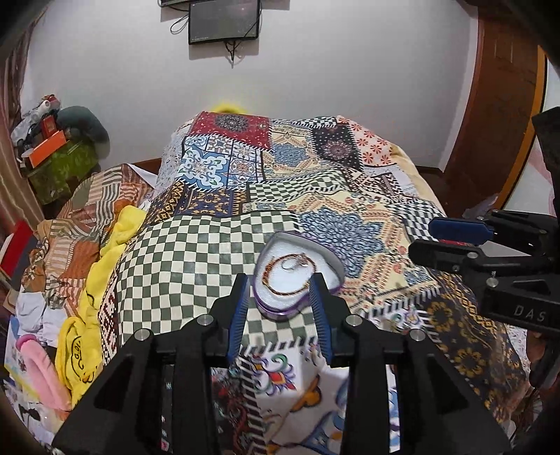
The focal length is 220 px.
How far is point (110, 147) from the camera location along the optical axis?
112.6 centimetres

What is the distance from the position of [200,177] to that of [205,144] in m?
0.121

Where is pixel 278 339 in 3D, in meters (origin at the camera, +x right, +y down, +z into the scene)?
(-0.002, 0.117, 0.199)

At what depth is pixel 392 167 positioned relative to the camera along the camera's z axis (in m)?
0.600

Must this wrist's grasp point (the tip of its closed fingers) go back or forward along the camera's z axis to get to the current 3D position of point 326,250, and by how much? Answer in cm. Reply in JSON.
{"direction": "forward", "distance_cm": 11.3}

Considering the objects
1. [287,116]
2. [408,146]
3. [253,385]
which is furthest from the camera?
[408,146]

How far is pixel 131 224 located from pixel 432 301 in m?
0.566

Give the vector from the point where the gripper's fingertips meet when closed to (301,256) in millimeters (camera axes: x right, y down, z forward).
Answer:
(25, 0, 115)

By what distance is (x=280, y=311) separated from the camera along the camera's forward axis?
19.6 cm

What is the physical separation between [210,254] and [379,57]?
1.616 metres

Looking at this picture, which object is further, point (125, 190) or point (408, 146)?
point (408, 146)

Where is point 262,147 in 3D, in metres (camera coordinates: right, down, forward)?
(-0.050, -0.221, 0.582)

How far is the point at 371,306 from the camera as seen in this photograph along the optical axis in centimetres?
19.9

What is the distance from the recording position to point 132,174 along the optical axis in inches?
28.50

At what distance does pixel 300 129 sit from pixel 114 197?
0.759m

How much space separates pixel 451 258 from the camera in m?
0.100

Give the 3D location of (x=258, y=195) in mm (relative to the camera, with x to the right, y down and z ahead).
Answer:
(-42, -57, 407)

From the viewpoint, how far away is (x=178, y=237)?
10.27 inches

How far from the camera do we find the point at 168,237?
260 mm

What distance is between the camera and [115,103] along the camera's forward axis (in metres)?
0.930

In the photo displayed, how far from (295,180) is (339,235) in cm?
20.6

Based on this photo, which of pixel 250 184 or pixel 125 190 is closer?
pixel 250 184

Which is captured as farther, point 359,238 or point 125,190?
point 125,190

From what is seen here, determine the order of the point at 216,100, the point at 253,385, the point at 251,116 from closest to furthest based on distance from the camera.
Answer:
the point at 253,385 < the point at 251,116 < the point at 216,100

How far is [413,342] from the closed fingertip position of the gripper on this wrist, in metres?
0.087

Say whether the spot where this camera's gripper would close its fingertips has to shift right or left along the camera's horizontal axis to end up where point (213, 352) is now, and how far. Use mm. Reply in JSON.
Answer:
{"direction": "left", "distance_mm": 23}

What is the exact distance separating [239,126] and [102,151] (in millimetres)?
1317
